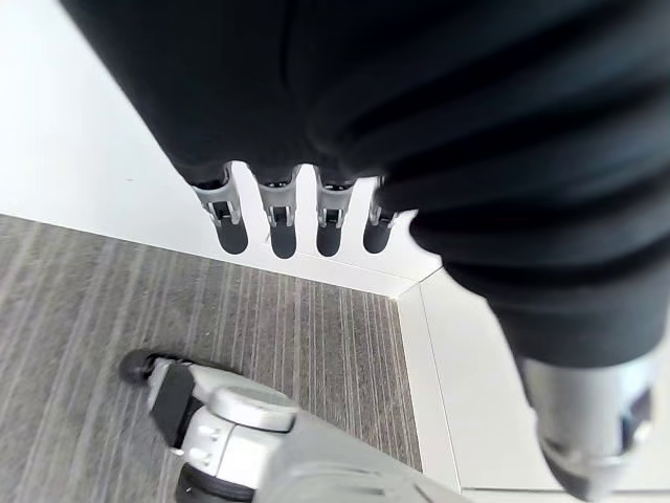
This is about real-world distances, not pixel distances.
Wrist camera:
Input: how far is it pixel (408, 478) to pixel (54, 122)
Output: Best guess: 50.6cm.
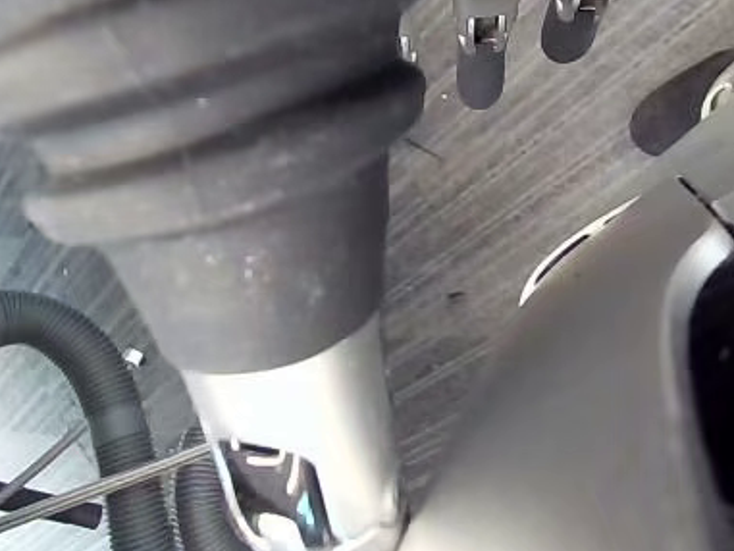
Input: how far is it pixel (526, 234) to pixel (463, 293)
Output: Best guess: 10.5cm.
